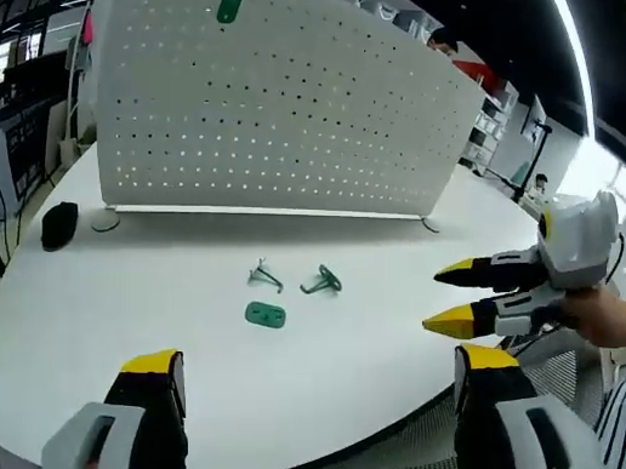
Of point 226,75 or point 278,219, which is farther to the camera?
point 278,219

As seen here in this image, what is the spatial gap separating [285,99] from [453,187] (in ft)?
3.225

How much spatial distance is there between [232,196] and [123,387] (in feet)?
1.194

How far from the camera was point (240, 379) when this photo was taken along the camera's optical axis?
20.9cm

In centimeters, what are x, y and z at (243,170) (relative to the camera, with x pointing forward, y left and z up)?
(37.9, 10.8, 9.9)

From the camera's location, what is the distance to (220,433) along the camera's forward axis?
0.159m

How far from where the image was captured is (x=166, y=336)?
217mm

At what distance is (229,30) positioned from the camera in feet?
0.781

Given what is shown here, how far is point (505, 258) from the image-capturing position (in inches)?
8.28

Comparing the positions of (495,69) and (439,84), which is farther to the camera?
(495,69)

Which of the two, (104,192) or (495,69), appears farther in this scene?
(495,69)

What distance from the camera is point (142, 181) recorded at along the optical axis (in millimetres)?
322

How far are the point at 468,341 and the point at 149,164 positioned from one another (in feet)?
1.800

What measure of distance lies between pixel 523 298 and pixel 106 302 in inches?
16.20

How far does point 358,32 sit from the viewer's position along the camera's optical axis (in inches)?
11.35

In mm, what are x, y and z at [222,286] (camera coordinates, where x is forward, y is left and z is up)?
(294, 109, -63)

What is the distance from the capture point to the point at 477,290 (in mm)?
432

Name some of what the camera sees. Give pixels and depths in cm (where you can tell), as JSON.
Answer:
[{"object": "big white pegboard", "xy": [279, 103], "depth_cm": 33.1}, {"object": "flat green plate", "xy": [266, 316], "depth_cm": 26.9}, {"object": "green mounting plate", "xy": [229, 9]}, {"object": "white desk", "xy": [291, 370], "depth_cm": 23.2}]
